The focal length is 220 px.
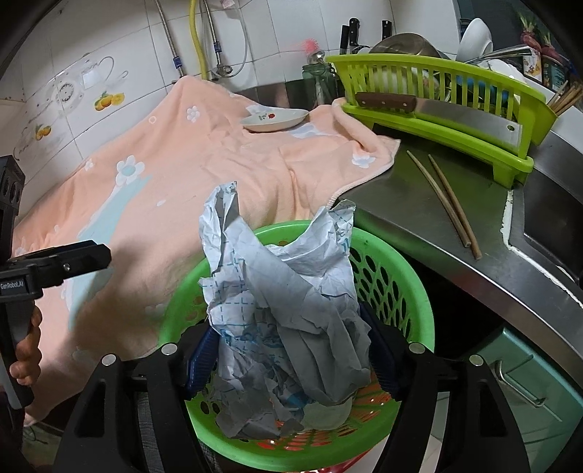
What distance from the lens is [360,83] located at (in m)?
0.326

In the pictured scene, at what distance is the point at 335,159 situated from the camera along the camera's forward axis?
0.303 metres

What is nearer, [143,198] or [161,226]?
[161,226]

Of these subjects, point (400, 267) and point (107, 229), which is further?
point (107, 229)

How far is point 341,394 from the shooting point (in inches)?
2.89

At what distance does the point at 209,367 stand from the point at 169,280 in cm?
20.0

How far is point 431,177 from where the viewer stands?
0.253 meters

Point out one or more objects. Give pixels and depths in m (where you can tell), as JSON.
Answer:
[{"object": "basket", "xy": [397, 287], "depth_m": 0.214}, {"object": "small dish", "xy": [274, 119]}, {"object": "lime dish rack", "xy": [437, 119], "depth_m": 0.256}, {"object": "steel counter", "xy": [429, 233], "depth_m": 0.196}]

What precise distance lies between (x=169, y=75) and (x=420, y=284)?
0.801 meters

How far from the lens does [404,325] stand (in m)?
0.197

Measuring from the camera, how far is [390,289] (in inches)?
9.00

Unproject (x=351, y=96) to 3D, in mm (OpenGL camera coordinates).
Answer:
(123, 307, -368)

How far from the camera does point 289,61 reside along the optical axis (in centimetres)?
52.4

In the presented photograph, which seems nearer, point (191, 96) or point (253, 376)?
point (253, 376)

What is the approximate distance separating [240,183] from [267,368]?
271 millimetres

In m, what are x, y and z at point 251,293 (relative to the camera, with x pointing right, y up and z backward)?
(-0.015, -0.018, -0.088)

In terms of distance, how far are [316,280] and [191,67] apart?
76.0cm

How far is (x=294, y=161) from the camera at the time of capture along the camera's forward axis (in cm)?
31.9
